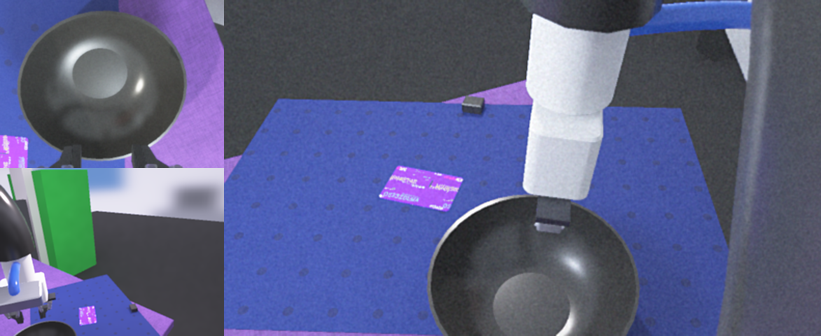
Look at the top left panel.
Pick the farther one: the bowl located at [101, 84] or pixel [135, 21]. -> the bowl located at [101, 84]
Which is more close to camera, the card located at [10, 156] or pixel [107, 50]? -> pixel [107, 50]
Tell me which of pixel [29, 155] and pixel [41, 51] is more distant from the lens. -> pixel [29, 155]
